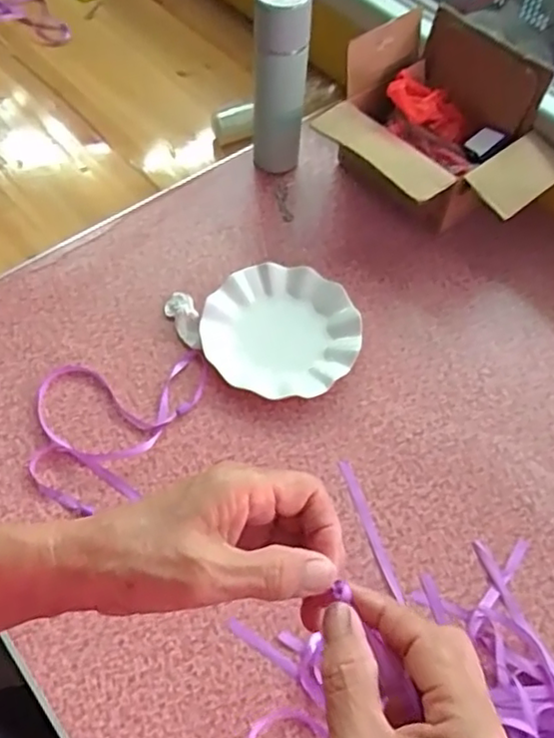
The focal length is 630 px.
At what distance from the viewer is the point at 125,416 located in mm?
695

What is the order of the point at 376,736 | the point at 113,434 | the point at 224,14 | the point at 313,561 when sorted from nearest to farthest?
the point at 376,736 < the point at 313,561 < the point at 113,434 < the point at 224,14

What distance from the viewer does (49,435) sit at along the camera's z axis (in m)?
0.68

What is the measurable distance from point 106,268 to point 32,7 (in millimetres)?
673

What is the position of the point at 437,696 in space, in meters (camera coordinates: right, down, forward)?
(0.064, 0.131, 0.255)

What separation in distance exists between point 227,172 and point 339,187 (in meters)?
0.16

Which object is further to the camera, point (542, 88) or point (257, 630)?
point (542, 88)

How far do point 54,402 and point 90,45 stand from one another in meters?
0.72

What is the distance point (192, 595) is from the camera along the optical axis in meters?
0.27

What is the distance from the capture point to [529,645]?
588 millimetres

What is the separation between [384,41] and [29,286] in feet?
1.78

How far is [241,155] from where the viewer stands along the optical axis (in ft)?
3.00

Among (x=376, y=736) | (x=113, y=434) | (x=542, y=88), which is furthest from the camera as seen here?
(x=542, y=88)

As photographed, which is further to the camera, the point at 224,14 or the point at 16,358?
the point at 224,14

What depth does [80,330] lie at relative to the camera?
753 millimetres

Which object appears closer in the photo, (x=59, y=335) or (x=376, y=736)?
(x=376, y=736)

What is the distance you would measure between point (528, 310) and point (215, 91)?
614 mm

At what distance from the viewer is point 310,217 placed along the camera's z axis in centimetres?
86.0

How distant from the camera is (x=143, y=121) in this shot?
1039 millimetres

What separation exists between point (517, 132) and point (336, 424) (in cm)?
45.9

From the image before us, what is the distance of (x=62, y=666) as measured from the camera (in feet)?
1.85

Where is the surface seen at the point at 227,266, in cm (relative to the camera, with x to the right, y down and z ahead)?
(-6.4, -13.2, 80.6)

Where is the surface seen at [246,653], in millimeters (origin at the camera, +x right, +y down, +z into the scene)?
(-28, 257, 579)
